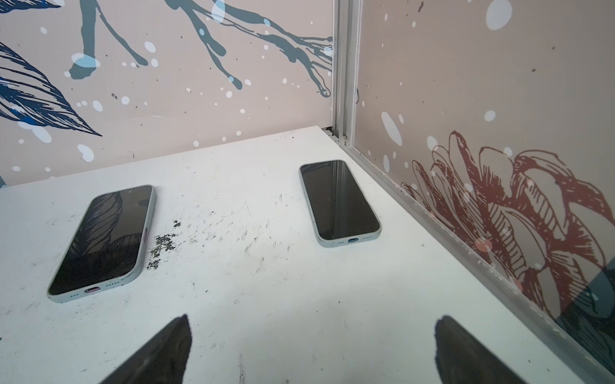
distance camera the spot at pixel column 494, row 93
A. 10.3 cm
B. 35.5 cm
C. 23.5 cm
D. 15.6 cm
C.
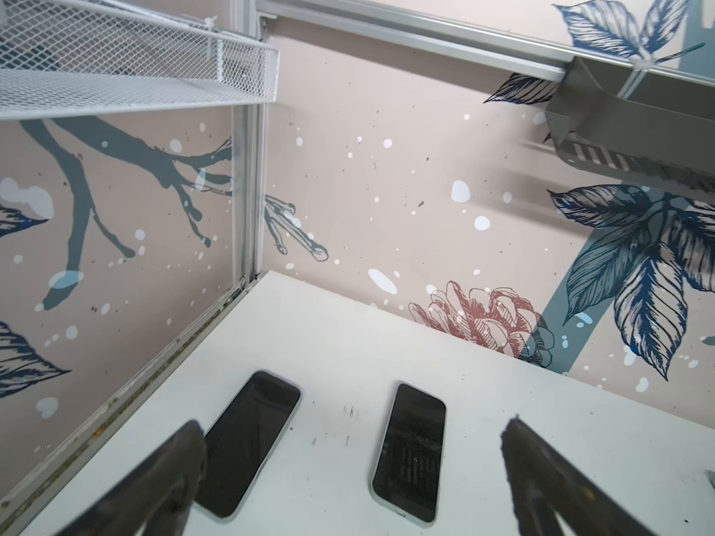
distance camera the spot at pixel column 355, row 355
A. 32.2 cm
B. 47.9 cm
B.
